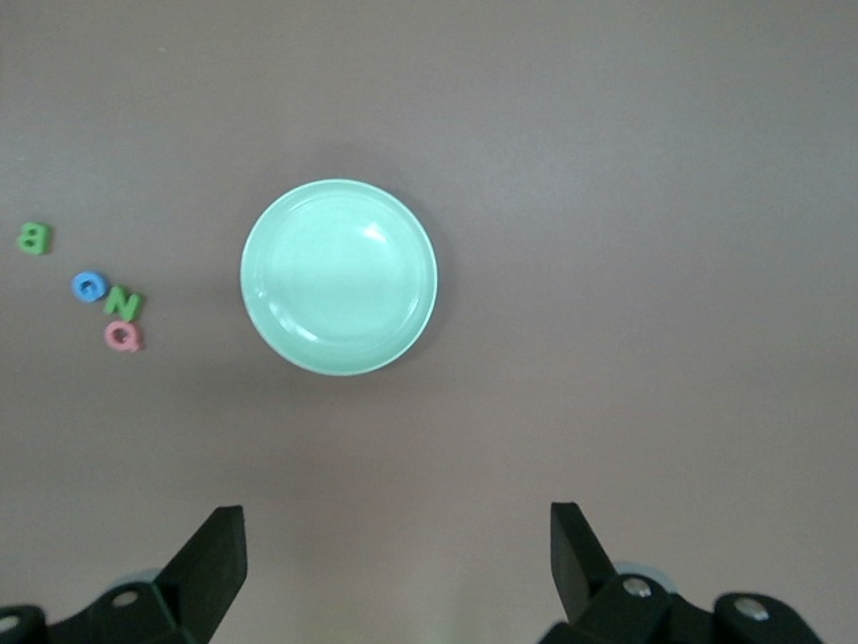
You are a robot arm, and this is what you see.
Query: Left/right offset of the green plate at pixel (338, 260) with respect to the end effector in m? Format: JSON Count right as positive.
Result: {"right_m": -0.084}
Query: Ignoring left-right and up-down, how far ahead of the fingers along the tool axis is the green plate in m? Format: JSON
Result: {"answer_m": 0.393}
